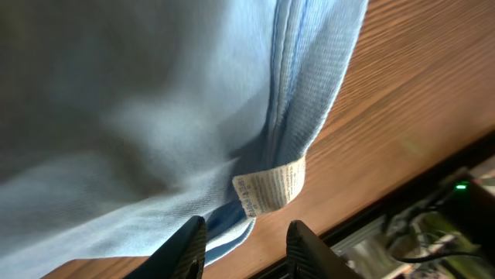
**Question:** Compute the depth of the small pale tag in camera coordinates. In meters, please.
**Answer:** 0.150 m

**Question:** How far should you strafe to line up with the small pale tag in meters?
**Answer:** right by 0.012 m

